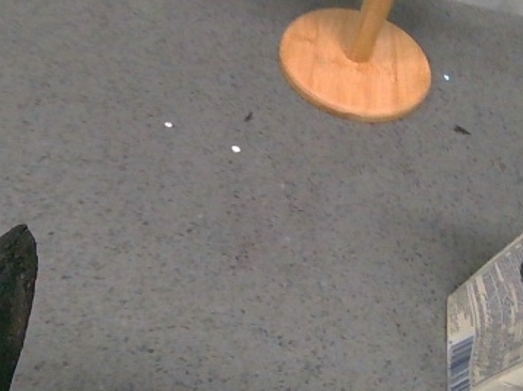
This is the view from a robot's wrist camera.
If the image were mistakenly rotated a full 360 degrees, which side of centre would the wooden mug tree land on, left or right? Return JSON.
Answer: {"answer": "right"}
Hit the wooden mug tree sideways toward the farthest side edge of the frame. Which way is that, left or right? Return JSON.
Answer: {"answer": "left"}
